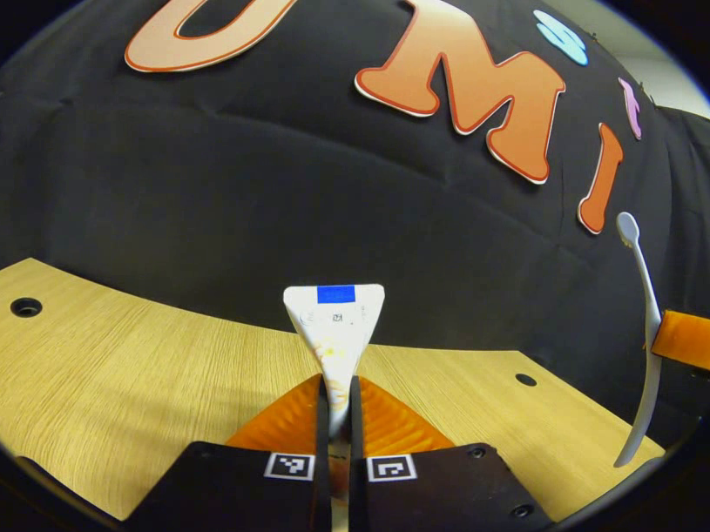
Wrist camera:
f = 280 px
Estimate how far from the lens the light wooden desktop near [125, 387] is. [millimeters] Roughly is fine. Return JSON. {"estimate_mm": 178}
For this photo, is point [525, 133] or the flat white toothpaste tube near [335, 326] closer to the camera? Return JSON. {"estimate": "flat white toothpaste tube near [335, 326]"}
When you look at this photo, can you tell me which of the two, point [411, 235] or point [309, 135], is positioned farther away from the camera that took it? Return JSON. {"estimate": "point [411, 235]"}
